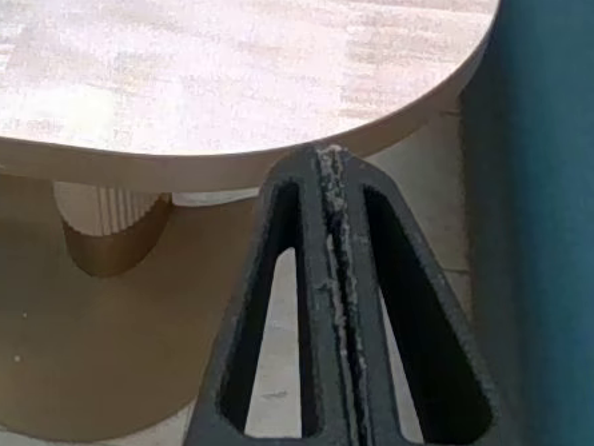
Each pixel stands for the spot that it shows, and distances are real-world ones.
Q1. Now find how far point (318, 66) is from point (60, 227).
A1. It comes to 86 centimeters.

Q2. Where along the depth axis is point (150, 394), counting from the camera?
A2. Roughly 98 centimeters from the viewpoint.

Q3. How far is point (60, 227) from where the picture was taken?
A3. Around 113 centimeters.

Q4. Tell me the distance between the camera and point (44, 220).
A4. That's 113 centimeters.

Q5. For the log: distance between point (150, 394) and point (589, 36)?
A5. Roughly 60 centimeters.

